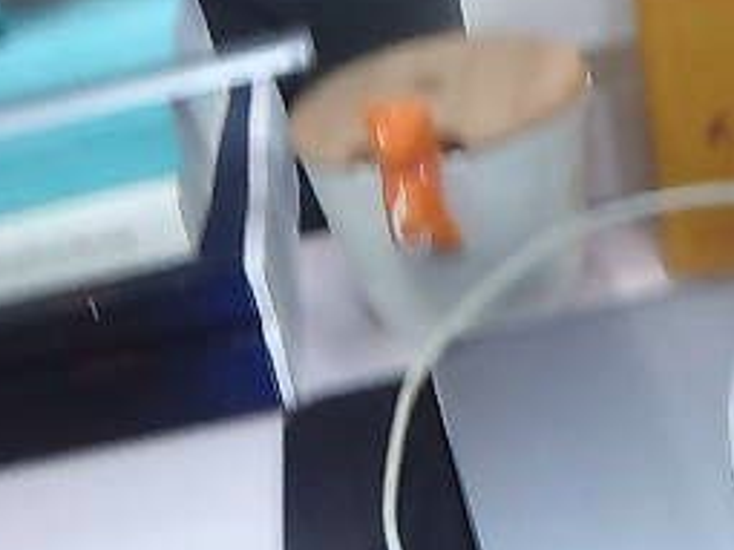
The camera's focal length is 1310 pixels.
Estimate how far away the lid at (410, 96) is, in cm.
45.0
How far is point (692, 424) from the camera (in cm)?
35.6
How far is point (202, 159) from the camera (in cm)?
50.1
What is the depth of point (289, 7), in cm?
65.8
